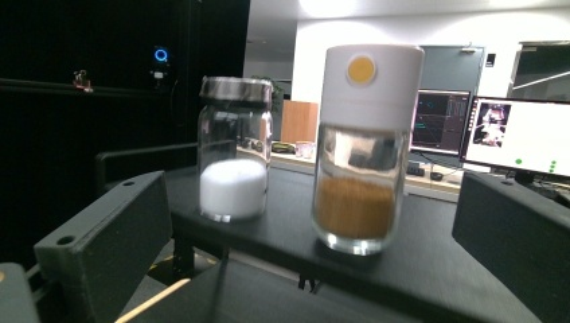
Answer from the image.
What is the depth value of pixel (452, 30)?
Close to 9.3 feet.
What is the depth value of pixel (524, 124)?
Close to 4.6 feet.
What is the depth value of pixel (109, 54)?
Close to 4.2 feet.
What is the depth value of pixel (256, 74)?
Close to 15.5 feet.
